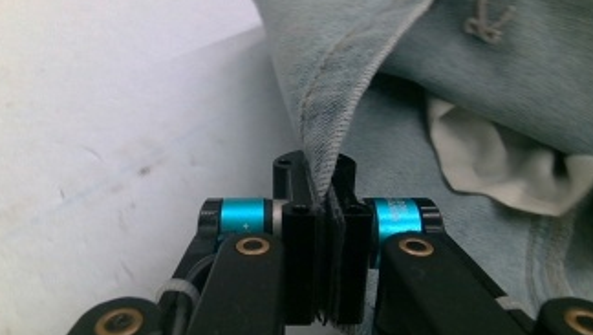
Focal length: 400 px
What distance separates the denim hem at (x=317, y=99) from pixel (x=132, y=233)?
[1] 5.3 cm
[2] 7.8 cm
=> 2
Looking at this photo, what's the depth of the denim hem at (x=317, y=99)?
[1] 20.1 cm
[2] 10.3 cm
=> 2
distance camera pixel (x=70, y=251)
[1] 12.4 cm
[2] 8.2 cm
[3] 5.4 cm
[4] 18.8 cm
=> 1
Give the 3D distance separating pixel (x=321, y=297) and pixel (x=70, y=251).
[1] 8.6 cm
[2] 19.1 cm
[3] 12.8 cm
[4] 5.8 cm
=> 1
